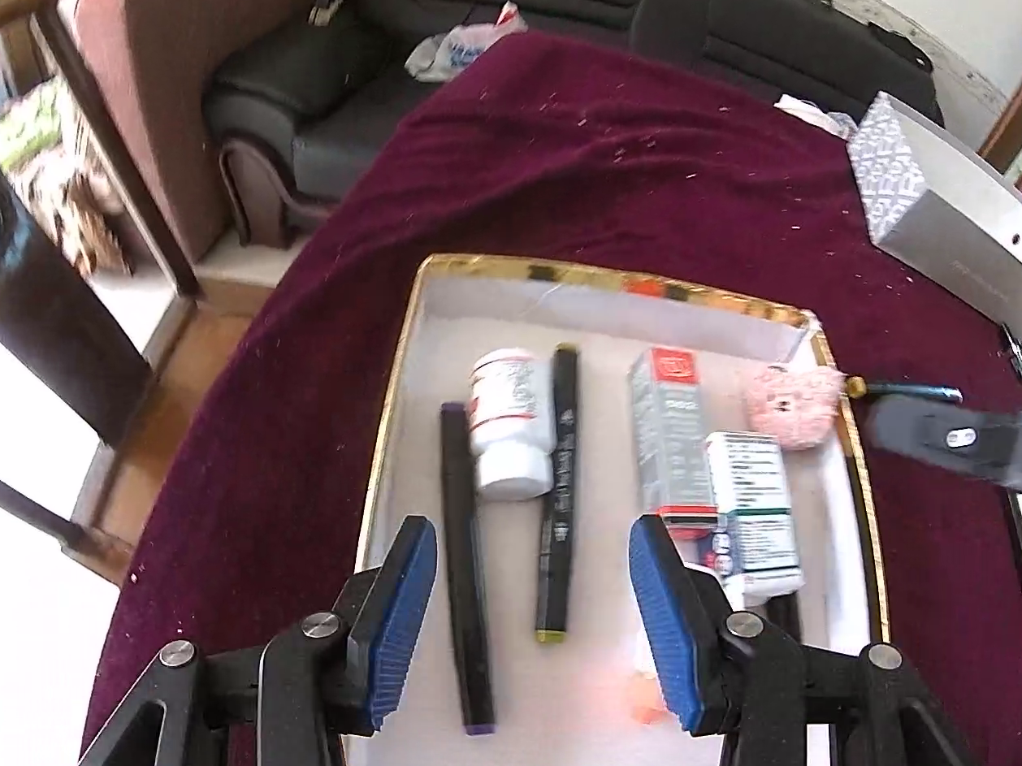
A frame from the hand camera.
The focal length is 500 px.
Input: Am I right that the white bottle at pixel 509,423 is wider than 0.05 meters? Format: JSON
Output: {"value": false}
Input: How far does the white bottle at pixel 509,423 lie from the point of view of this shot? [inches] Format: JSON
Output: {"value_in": 8.0}
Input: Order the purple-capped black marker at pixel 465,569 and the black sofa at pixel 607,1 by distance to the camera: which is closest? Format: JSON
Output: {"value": "purple-capped black marker"}
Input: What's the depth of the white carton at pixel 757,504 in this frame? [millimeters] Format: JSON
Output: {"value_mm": 200}
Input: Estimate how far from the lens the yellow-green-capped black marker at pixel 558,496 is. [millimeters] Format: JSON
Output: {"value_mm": 210}
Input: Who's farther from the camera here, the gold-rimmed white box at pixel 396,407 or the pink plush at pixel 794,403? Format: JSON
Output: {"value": "pink plush"}
